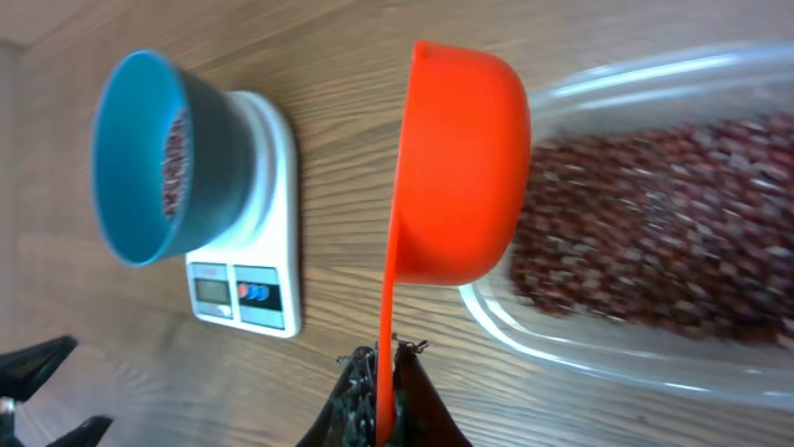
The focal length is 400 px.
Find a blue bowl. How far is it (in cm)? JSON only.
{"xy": [153, 92], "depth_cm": 35.4}
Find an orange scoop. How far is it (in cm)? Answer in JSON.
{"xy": [464, 138], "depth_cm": 9.7}
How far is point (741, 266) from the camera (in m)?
0.162
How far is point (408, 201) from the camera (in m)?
0.096
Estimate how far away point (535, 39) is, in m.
0.241
